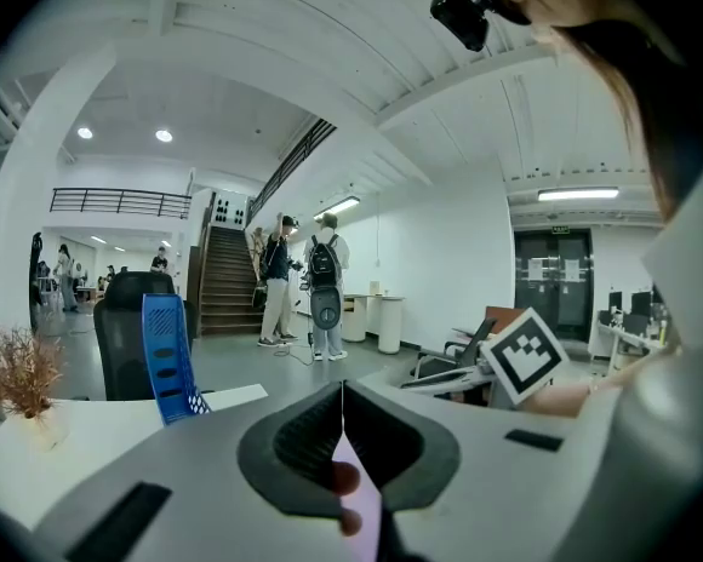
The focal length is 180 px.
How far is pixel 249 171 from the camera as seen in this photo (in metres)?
5.665

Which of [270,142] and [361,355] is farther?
[270,142]

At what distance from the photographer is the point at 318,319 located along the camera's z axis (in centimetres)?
189.6

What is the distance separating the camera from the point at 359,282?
3379 millimetres

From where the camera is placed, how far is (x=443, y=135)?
170.0 centimetres

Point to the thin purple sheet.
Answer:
(364, 512)

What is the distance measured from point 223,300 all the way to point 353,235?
8.996 feet

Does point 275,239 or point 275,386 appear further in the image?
point 275,239

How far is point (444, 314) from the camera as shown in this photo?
2266 mm

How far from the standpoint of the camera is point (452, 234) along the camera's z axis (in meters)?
2.242

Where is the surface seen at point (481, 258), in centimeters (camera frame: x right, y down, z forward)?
(157.1, -28.4, 197.1)

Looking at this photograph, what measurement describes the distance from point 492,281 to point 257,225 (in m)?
5.335

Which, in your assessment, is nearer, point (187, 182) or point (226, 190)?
point (187, 182)

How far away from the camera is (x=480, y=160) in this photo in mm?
1934

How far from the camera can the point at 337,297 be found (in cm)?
192.0

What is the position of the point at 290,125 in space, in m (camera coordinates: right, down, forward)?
(-1.817, -4.893, 4.577)

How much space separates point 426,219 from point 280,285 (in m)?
2.249

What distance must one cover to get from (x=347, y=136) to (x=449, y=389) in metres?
2.529
